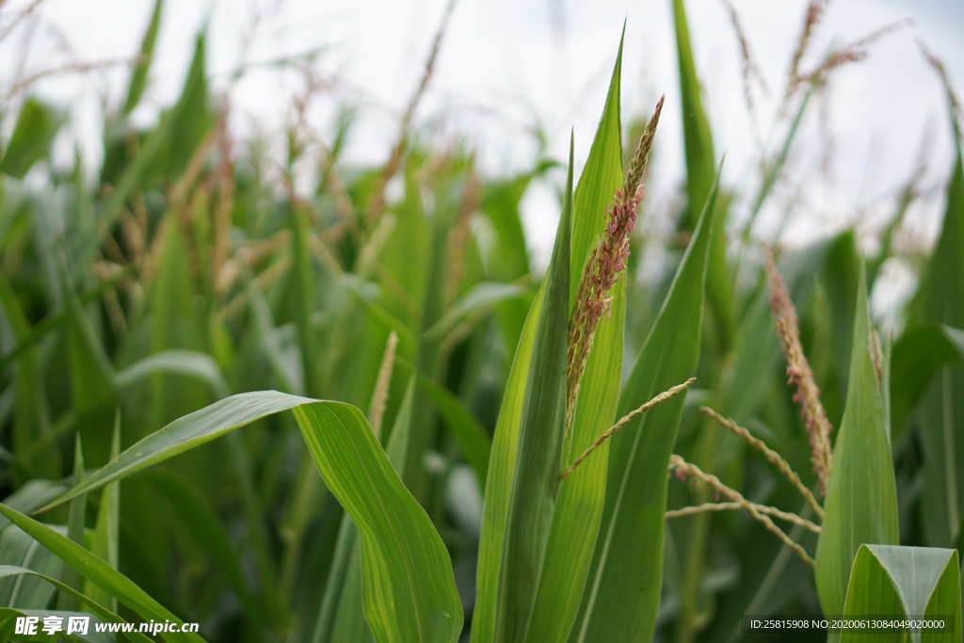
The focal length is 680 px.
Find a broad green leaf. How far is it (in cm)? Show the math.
Pixel: (858, 474)
Edge pixels: (841, 613), (864, 269)
Apparent size = √((864 - 841)² + (613 - 269)²) = 345 px
Real size ≈ 26.0 cm
Distance from the camera = focal length × real size / apparent size = 680 × 26.0 / 345 = 51.2 cm
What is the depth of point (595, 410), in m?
0.501
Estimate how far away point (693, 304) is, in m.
0.551
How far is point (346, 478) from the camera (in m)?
0.447
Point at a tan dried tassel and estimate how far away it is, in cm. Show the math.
Pixel: (606, 265)
Edge pixels: (566, 430), (661, 97)
Apparent size = √((661 - 566)² + (430 - 97)²) = 346 px
Real size ≈ 21.2 cm
Distance from the camera = focal length × real size / apparent size = 680 × 21.2 / 346 = 41.7 cm
